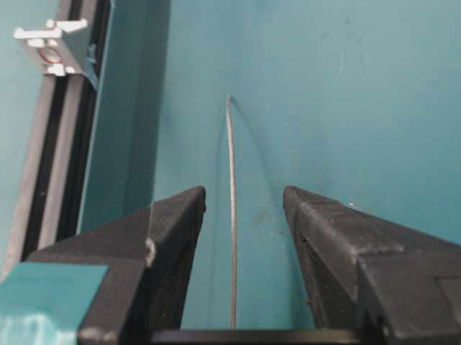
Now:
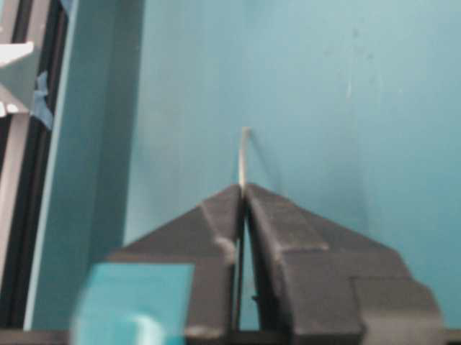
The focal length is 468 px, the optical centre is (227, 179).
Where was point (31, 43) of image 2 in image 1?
[84, 20]
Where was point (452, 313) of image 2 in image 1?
hidden
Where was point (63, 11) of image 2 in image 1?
[107, 0]
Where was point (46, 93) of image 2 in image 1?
[94, 61]
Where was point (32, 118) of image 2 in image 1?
[84, 78]
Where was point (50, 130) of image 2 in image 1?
[96, 91]
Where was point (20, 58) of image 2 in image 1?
[78, 30]
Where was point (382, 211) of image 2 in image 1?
[367, 164]
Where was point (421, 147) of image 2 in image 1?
[401, 113]
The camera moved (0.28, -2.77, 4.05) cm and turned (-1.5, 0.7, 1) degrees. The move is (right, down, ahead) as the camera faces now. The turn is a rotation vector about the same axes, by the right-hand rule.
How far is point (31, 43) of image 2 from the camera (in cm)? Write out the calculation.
Match in image 1: (84, 20)
Lens distortion: small
Without the rotation = (84, 20) rotated by (1.5, -0.7, -1) degrees = (73, 8)
Parallax in x = 73 − 31 = 42 px
Pixels from centre = 73 − 227 = -154 px
Depth = (focal length × move right − pixels from centre × move ahead) / parallax = (468 × 0.28 − (-154) × 4.05) / 42 = (131.04 − (-623.7)) / 42 = 754.74 / 42 = 18.0 cm
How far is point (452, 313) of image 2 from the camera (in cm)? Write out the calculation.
Match in image 1: hidden, so can't triangulate
Estimated depth ≈ 17.6 cm
